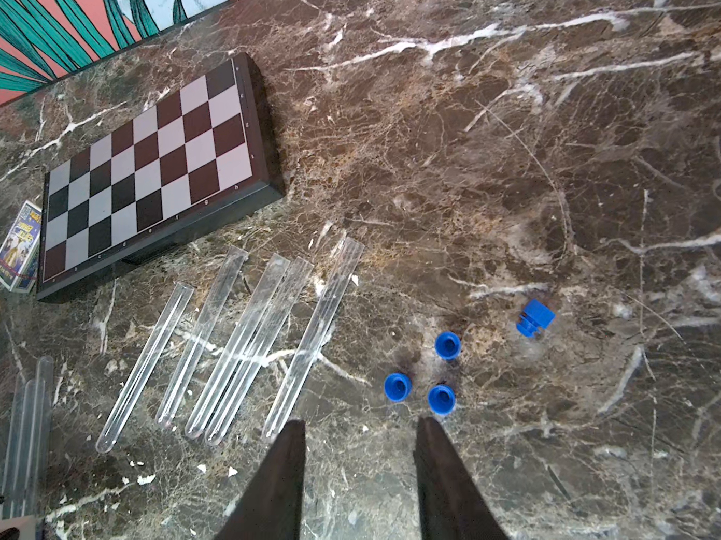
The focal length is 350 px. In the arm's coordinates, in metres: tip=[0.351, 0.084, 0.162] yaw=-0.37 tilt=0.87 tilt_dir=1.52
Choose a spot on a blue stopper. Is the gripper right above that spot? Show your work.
Blue stopper: pixel (440, 394)
Spot straight below the gripper: (435, 400)
Offset right in the image ≈ 0.005 m
Offset up in the image ≈ 0.004 m
Image right, in the arm's axes = (cos(yaw), sin(yaw)) = (cos(-0.37), sin(-0.37)) = (0.932, -0.362)
Image up, in the arm's axes = (-sin(yaw), cos(yaw)) = (0.362, 0.932)
Move = offset right × image right + offset up × image up = 0.005 × (0.932, -0.362) + 0.004 × (0.362, 0.932) = (0.006, 0.002) m
Goal = tip + move = (0.351, 0.084) + (0.006, 0.002) = (0.357, 0.086) m
Distance to move = √(0.006² + 0.002²) = 0.006 m
Lined up (within 0.02 m)? 0.006 < 0.02, so yes
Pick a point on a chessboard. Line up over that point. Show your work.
Chessboard: pixel (181, 172)
Spot straight below the gripper: (435, 400)
Offset right in the image ≈ -0.216 m
Offset up in the image ≈ 0.177 m
Image right, in the arm's axes = (cos(yaw), sin(yaw)) = (cos(-0.37), sin(-0.37)) = (0.932, -0.362)
Image up, in the arm's axes = (-sin(yaw), cos(yaw)) = (0.362, 0.932)
Move = offset right × image right + offset up × image up = -0.216 × (0.932, -0.362) + 0.177 × (0.362, 0.932) = (-0.137, 0.243) m
Goal = tip + move = (0.351, 0.084) + (-0.137, 0.243) = (0.214, 0.327) m
Distance to move = √((-0.137)² + 0.243²) = 0.279 m
Lined up before moving (within 0.02 m)? 0.279 ≥ 0.02, so no
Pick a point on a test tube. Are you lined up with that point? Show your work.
Test tube: pixel (181, 295)
Spot straight below the gripper: (435, 400)
Offset right in the image ≈ -0.226 m
Offset up in the image ≈ 0.076 m
Image right, in the arm's axes = (cos(yaw), sin(yaw)) = (cos(-0.37), sin(-0.37)) = (0.932, -0.362)
Image up, in the arm's axes = (-sin(yaw), cos(yaw)) = (0.362, 0.932)
Move = offset right × image right + offset up × image up = -0.226 × (0.932, -0.362) + 0.076 × (0.362, 0.932) = (-0.183, 0.153) m
Goal = tip + move = (0.351, 0.084) + (-0.183, 0.153) = (0.168, 0.237) m
Distance to move = √((-0.183)² + 0.153²) = 0.239 m
Lined up (within 0.02 m)? 0.239 ≥ 0.02, so no
